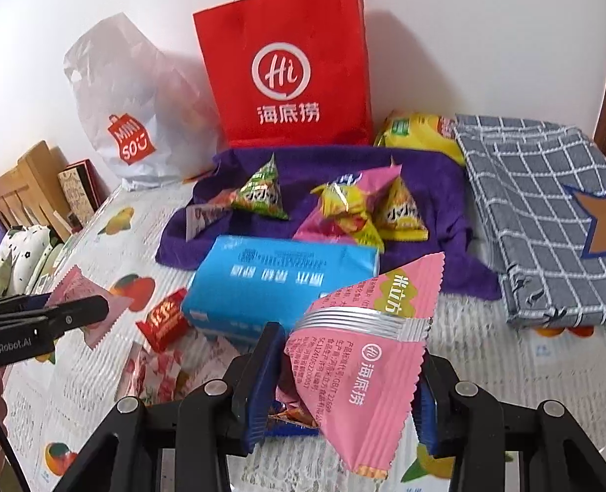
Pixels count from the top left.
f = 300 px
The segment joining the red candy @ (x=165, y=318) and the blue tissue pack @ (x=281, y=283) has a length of 5 inches.
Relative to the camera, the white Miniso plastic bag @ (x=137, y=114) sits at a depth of 15 inches.
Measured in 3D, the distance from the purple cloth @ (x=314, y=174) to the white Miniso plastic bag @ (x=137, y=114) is 12 inches.
